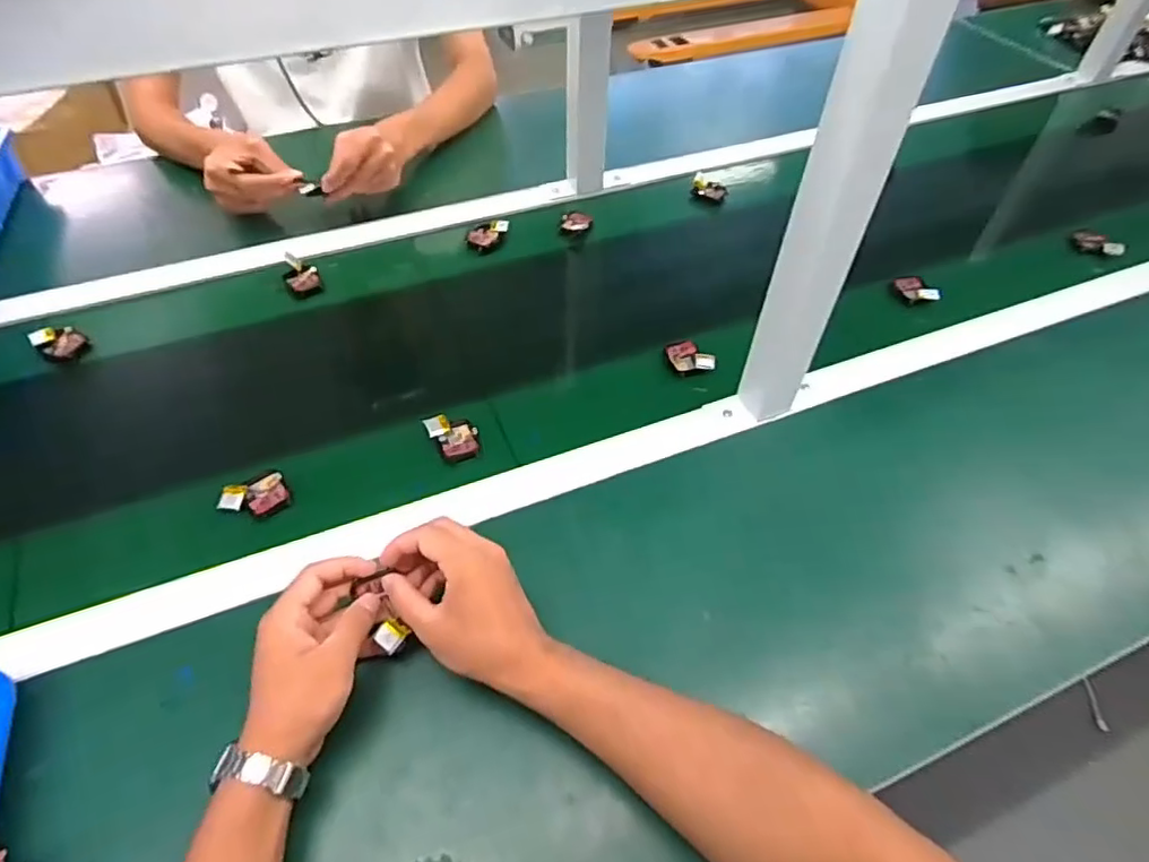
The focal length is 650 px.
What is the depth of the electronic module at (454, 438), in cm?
61.3
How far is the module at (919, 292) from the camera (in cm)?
76.8
